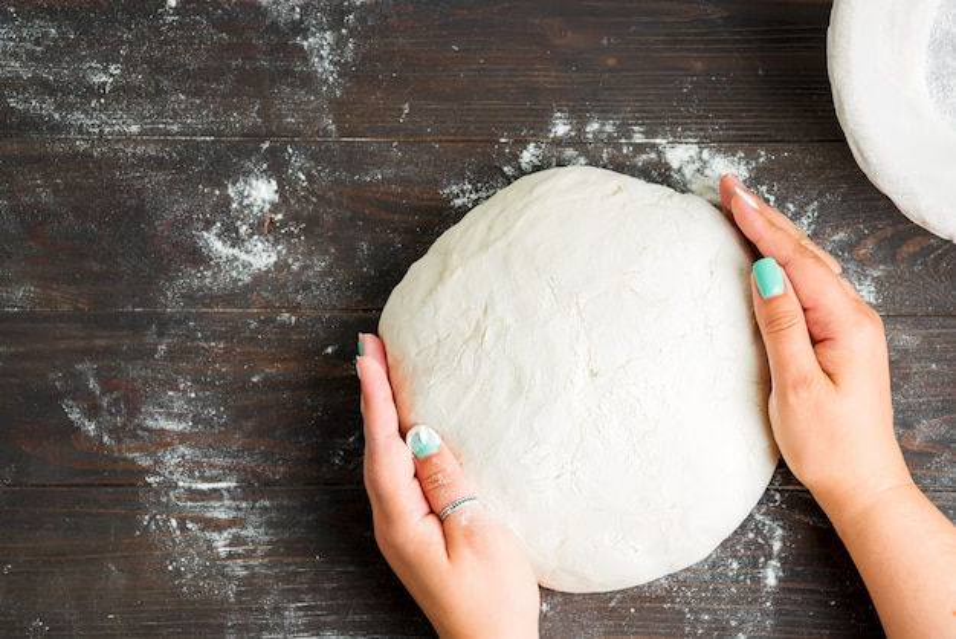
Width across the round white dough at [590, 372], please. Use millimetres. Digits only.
205
